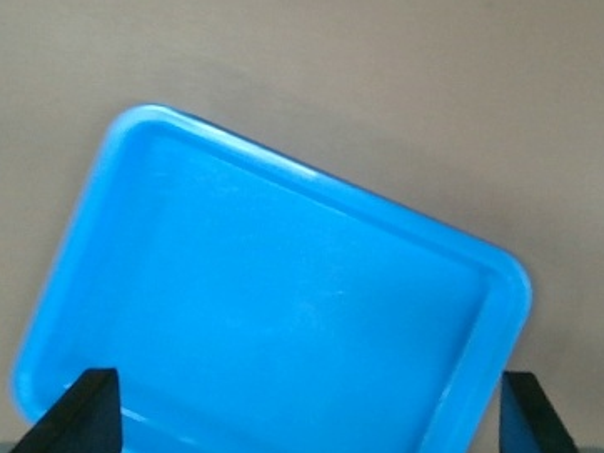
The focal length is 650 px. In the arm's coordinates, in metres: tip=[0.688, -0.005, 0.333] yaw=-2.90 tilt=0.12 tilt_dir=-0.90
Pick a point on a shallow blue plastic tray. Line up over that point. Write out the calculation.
Shallow blue plastic tray: at (306, 335)
Going straight down, the gripper lands at: (359, 251)
Error right in the image ≈ -0.043 m
Error up in the image ≈ -0.065 m
Image right, in the arm's axes = (cos(yaw), sin(yaw)) = (cos(-2.90), sin(-2.90)) = (-0.971, -0.239)
Image up, in the arm's axes = (-sin(yaw), cos(yaw)) = (0.239, -0.971)
Move = error right × image right + error up × image up = -0.043 × (-0.971, -0.239) + (-0.065) × (0.239, -0.971) = (0.026, 0.073) m
Target = tip + move = (0.688, -0.005) + (0.026, 0.073) = (0.714, 0.068) m
Length of the move = √(0.026² + 0.073²) = 0.077 m
Already lined up (within 0.02 m)? 0.077 ≥ 0.02, so no
